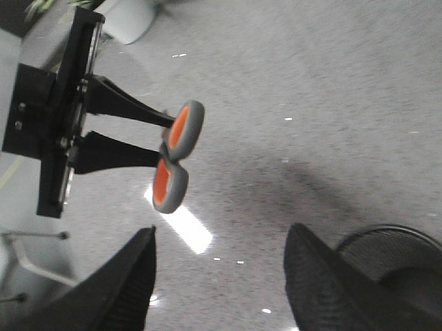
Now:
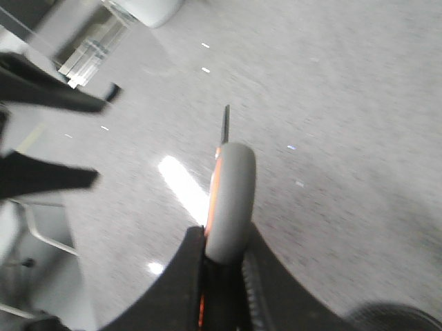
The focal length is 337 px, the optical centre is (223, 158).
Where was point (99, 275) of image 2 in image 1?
hidden
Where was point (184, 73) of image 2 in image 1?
[163, 84]
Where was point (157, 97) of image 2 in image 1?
hidden
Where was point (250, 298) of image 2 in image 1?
on the gripper
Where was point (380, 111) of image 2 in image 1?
[342, 93]
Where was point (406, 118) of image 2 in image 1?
[364, 97]
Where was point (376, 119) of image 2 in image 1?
[338, 101]
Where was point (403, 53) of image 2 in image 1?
[357, 42]
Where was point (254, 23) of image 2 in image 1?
[224, 32]
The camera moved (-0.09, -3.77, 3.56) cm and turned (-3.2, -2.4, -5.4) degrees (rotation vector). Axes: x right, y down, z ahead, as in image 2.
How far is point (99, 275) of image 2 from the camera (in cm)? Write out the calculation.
In image 1: hidden, so can't triangulate
Depth ≈ 53.5 cm
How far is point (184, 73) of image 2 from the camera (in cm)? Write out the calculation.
In image 1: (163, 84)
Lens distortion: small
Corrected for the turn = (163, 84) rotated by (3.2, 2.4, 5.4) degrees = (185, 60)
Shift in y = 60 − 73 = -13 px
Pixels from centre = 60 − 158 = -98 px
Depth = (focal length × move down − pixels from centre × move ahead) / shift = (337 × (-3.77) − (-98) × 3.56) / (-13) = (-1270.49 − (-348.88)) / (-13) = -921.61 / (-13) = 70.9 cm
